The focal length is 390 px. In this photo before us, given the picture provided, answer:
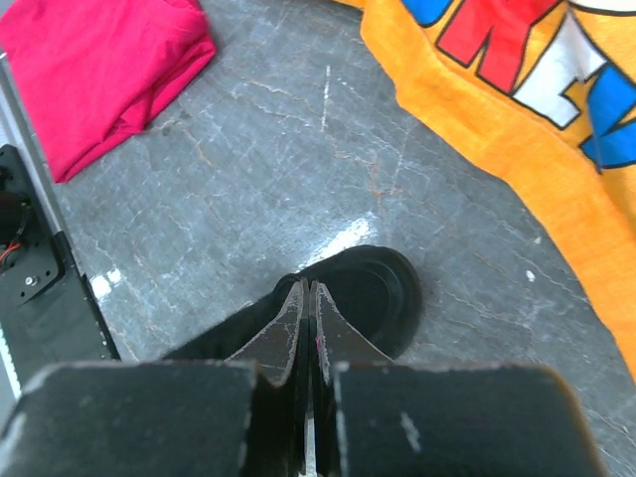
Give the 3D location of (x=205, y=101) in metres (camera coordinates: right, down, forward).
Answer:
(-0.116, -0.143, 0.404)

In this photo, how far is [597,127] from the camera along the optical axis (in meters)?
0.217

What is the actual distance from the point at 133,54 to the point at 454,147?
0.344 meters

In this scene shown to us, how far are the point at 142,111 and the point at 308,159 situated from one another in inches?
7.67

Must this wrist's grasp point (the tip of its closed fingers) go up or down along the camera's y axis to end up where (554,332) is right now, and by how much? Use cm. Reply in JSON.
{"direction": "down", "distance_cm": 4.6}

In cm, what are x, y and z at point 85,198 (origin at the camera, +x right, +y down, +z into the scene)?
(-25.8, -4.6, 43.2)

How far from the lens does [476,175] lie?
0.310m

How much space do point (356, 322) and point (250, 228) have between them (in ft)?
0.505

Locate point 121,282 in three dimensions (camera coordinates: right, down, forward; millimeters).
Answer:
(-200, 45, 397)

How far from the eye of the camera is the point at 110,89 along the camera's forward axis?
416 mm

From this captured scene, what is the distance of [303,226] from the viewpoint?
0.347 meters

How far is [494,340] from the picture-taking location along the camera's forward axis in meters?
0.286

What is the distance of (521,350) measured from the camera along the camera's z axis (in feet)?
0.918

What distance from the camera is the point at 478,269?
298 mm

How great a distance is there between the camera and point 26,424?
3.2cm

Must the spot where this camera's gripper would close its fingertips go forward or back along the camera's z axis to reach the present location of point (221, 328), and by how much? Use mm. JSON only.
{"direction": "forward", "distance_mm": 117}

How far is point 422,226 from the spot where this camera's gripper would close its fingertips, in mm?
191

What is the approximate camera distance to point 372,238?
327 millimetres

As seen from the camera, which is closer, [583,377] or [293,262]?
[583,377]

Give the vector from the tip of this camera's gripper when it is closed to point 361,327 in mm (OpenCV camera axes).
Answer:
(31, 36, 104)

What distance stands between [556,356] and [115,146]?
0.464 m

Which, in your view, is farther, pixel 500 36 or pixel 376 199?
pixel 376 199

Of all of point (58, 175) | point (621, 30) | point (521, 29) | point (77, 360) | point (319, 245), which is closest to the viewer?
point (621, 30)

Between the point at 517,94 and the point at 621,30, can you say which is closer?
the point at 621,30

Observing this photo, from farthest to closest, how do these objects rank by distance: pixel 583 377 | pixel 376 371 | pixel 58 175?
pixel 58 175
pixel 583 377
pixel 376 371

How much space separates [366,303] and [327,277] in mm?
32

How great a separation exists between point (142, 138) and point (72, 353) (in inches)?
9.35
